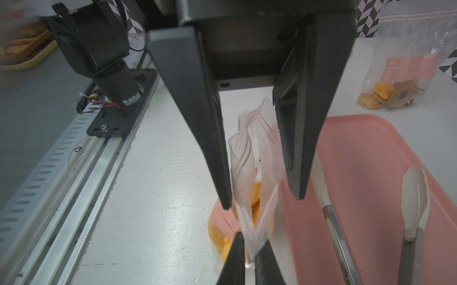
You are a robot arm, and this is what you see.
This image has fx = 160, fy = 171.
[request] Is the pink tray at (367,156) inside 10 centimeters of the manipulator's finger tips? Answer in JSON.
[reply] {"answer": false}
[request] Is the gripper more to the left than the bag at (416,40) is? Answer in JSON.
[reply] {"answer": true}
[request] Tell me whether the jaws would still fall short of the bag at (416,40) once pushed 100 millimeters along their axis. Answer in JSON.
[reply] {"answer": true}
